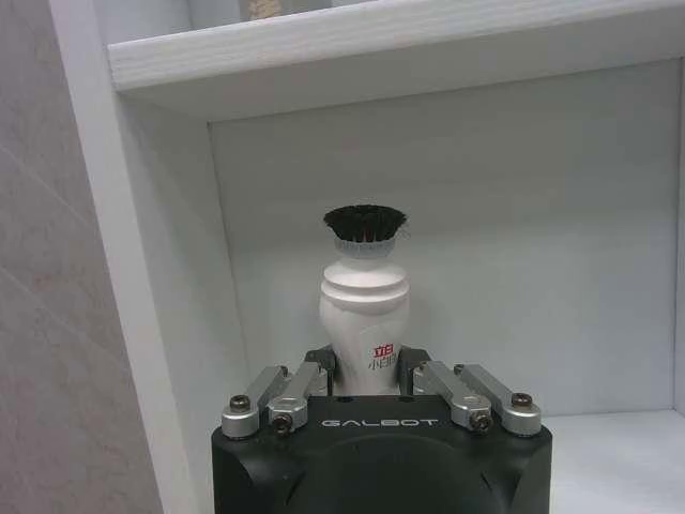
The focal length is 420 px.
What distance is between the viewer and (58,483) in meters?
0.323

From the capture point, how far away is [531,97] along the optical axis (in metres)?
0.232

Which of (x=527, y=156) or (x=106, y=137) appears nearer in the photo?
(x=106, y=137)

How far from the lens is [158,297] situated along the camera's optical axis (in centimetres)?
17.8

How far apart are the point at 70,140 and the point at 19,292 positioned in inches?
4.52

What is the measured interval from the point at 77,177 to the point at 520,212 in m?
0.278

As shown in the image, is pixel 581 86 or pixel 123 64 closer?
pixel 123 64

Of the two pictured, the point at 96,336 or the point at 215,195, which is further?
the point at 96,336

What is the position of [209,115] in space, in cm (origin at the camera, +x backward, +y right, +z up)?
(-22.6, -7.2, 7.9)

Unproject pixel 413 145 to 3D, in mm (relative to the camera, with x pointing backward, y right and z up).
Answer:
(-242, 40, 67)

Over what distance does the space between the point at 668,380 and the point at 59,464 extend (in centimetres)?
42.9

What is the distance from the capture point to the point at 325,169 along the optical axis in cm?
24.9

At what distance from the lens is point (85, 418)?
0.309 metres

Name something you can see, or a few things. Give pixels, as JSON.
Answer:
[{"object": "white bottle", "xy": [366, 310]}]

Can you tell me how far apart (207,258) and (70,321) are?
0.141 meters

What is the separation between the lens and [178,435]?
187 mm

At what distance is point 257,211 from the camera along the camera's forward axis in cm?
25.7

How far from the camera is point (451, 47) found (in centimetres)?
16.3
